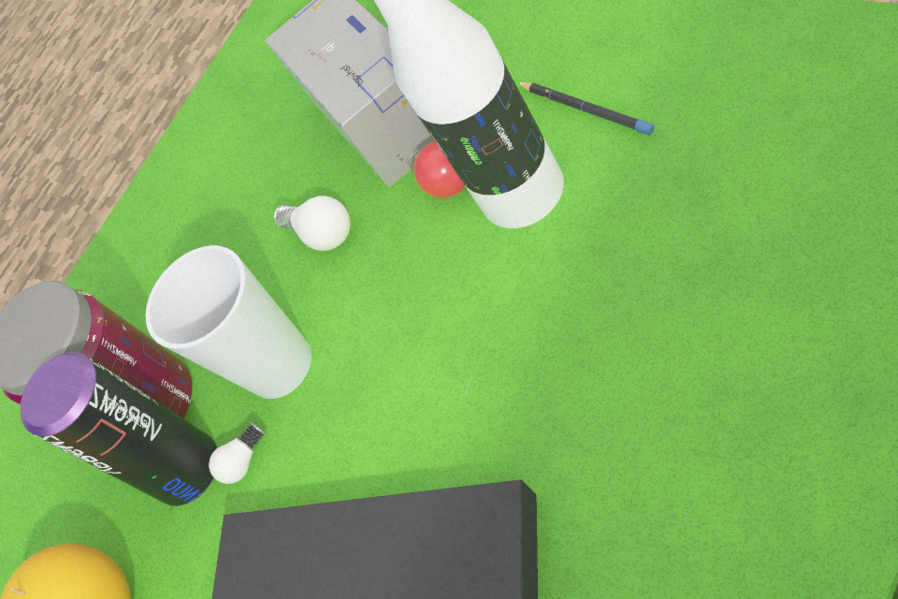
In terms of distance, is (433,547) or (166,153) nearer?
(433,547)

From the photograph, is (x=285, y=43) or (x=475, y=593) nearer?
(x=475, y=593)

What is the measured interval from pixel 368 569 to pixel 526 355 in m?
0.16

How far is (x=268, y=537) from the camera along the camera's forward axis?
0.62m

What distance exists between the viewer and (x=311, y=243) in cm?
72.9

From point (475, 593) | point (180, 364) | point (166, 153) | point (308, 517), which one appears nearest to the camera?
point (475, 593)

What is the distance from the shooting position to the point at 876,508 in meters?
0.52

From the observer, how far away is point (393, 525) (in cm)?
59.2

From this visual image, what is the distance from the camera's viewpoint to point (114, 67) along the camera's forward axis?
217.4 centimetres

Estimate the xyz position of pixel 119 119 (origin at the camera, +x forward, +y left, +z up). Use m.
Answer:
(2.080, 0.659, 0.360)

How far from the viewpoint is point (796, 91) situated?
2.160 feet

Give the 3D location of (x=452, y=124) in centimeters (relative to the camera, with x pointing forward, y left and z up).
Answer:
(60.4, -0.2, 10.1)

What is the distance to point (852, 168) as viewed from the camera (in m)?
0.62

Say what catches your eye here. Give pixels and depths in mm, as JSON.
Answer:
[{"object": "cup", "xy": [243, 337], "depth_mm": 636}, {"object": "pencil", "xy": [590, 108], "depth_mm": 709}]

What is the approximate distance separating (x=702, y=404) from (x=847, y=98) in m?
0.22

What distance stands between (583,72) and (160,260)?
357mm

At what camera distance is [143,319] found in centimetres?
79.3

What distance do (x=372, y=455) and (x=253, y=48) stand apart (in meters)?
0.42
